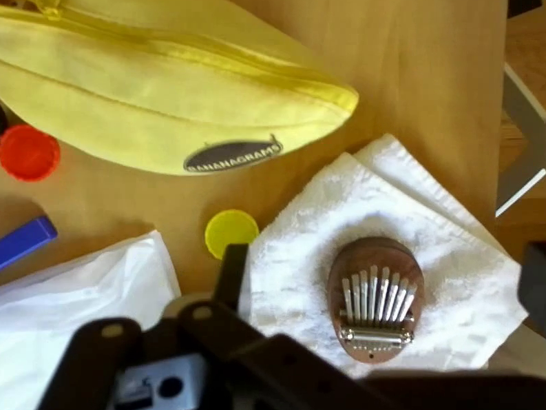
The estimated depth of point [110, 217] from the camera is 30 cm.
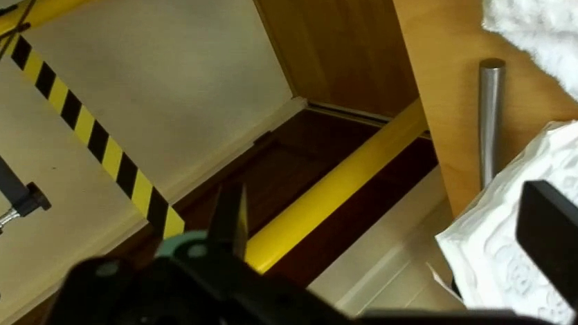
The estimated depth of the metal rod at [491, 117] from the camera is 46 cm.
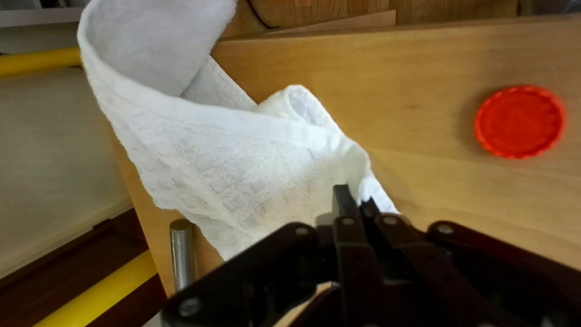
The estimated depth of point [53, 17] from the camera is 130 cm.
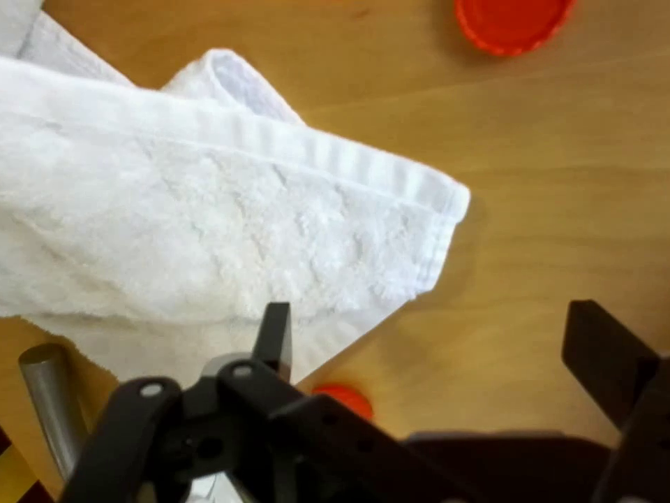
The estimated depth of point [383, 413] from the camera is 25 cm.
